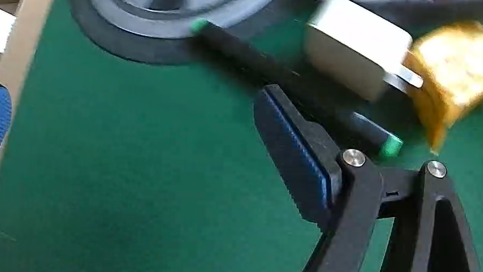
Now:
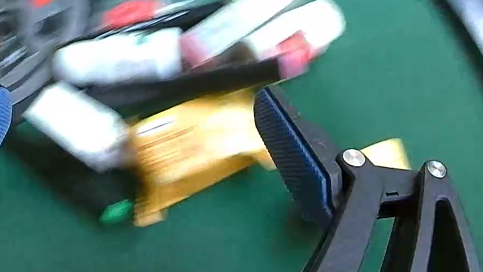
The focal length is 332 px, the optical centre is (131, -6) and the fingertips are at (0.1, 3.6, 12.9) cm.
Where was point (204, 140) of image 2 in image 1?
[472, 65]
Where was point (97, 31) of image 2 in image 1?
out of view
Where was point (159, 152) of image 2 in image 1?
[441, 75]
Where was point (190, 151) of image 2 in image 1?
[467, 75]
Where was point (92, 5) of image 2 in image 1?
out of view
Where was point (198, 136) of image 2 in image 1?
[467, 61]
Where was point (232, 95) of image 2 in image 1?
[475, 26]
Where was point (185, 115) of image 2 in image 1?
[451, 40]
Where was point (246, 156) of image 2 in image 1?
out of view
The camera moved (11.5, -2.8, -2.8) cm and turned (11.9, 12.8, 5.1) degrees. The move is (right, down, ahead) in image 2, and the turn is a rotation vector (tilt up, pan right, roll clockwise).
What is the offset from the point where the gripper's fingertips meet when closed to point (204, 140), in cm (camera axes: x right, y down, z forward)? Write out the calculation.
Same point in image 1: (472, 65)
Lens distortion: too large to triangulate
Depth ~ 15.1 cm
Right of the camera ~ 3.6 cm
Down from the camera ~ 7.2 cm
From the fingertips = (right, down, depth) - fingertips = (3.6, 7.2, 15.1) - (0.1, 3.6, 12.9) = (3.5, 3.6, 2.2) cm
Would the fingertips close on that exact spot? no
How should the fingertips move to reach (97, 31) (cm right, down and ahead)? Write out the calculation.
Same point in image 1: out of view, so can't triangulate
Depth ~ 26.5 cm
Right of the camera = (x - centre x) * depth / focal length = (97 - 131) * 26.5 / 332 = -2.7 cm
Down from the camera = (y - centre y) * depth / focal length = (31 - (-6)) * 26.5 / 332 = 3.0 cm
From the fingertips = (right, down, depth) - fingertips = (-2.7, 3.0, 26.5) - (0.1, 3.6, 12.9) = (-2.8, -0.6, 13.6) cm
Would the fingertips close on that exact spot? no
